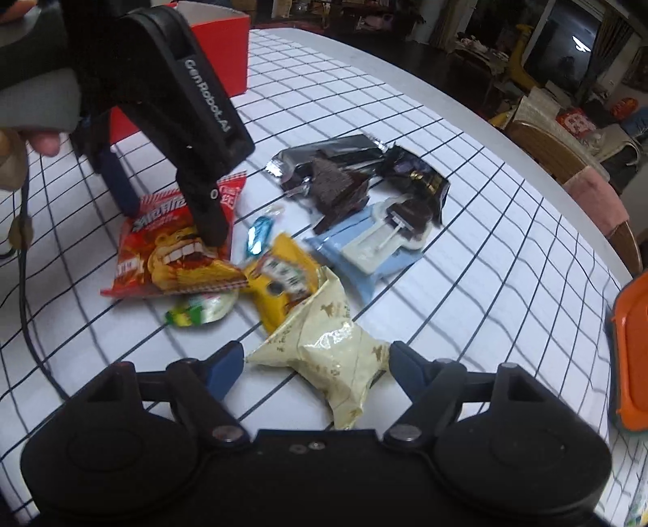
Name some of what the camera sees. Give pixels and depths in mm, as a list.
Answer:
- pale blue packet [365,259]: 199 mm
- yellow packet [280,279]: 181 mm
- green jelly cup [199,312]: 171 mm
- small blue candy [259,235]: 209 mm
- cream packet [328,348]: 144 mm
- red bag [162,251]: 163 mm

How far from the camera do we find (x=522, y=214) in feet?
0.998

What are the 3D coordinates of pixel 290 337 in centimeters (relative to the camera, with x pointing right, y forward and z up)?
(-1.3, 14.5, -2.9)

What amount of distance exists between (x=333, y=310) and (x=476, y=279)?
158 mm

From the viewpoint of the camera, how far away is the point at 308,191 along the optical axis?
24.1 centimetres

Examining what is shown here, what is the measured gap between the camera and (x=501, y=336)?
0.702 ft

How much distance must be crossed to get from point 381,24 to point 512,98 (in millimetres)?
1828

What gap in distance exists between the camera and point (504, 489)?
35 mm

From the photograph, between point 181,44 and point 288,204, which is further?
point 288,204

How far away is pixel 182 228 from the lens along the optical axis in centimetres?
17.0

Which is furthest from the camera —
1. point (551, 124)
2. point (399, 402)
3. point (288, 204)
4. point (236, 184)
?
point (551, 124)

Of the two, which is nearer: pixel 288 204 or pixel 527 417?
pixel 527 417

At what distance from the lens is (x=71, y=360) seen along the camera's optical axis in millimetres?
148

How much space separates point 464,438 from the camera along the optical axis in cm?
5.1

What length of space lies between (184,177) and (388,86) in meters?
0.428

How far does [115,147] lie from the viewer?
250 mm

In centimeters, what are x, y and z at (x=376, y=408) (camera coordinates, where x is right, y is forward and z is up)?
(3.7, 17.3, -8.1)

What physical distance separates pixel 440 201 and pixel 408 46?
4.065 meters
